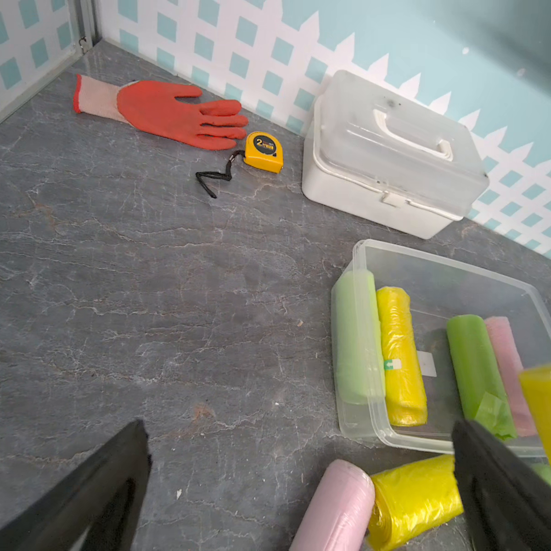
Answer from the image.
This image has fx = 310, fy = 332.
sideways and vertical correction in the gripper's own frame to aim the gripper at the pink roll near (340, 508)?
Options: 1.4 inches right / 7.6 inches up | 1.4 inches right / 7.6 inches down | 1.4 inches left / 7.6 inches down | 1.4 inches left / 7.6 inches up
1.4 inches right / 7.6 inches down
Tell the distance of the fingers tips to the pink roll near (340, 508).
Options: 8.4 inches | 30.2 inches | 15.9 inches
8.4 inches
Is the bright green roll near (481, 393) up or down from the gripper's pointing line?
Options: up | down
down
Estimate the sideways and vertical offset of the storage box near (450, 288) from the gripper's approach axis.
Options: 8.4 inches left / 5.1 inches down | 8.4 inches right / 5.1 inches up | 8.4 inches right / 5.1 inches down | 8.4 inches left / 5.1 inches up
8.4 inches right / 5.1 inches down
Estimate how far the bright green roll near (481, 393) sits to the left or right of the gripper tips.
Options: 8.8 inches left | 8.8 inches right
8.8 inches right
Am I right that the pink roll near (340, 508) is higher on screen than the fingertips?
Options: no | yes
no
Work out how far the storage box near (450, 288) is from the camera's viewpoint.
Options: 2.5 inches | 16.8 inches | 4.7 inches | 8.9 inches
16.8 inches
